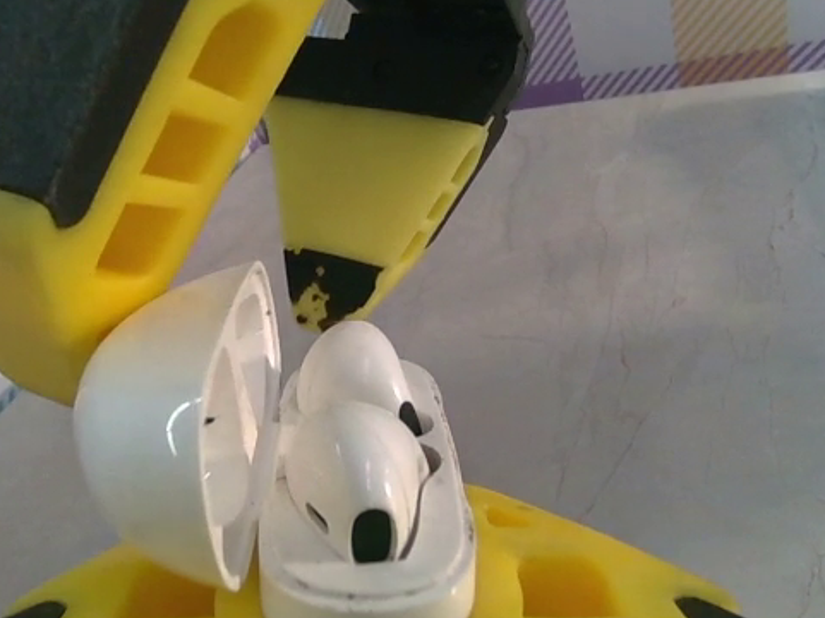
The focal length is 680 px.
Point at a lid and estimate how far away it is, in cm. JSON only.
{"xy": [180, 436], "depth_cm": 5.5}
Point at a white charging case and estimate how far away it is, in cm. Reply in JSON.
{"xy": [369, 591], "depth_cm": 5.3}
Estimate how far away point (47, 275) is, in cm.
6.2
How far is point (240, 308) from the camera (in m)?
0.076
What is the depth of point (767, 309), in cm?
34.1
